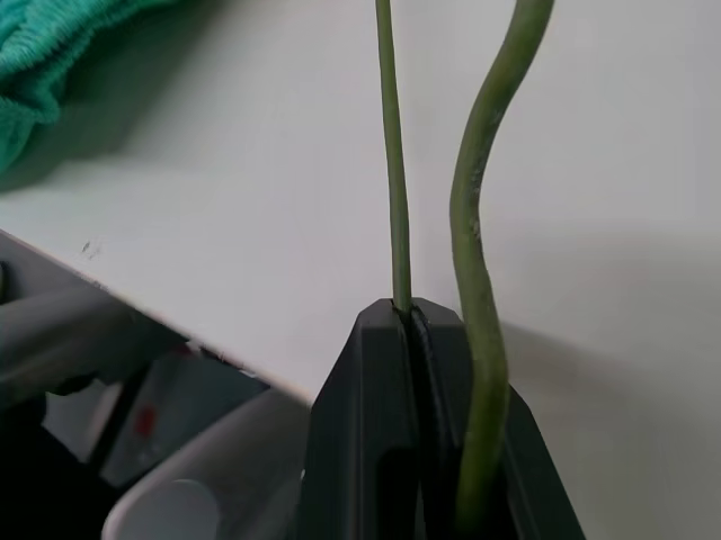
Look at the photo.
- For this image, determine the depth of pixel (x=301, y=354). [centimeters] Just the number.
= 12.7
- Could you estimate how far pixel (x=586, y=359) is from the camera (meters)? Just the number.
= 0.092
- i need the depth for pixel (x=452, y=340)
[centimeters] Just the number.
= 7.2
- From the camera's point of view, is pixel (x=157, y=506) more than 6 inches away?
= Yes
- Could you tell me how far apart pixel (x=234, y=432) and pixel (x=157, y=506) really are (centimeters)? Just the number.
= 6.9
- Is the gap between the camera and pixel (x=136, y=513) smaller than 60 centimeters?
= Yes
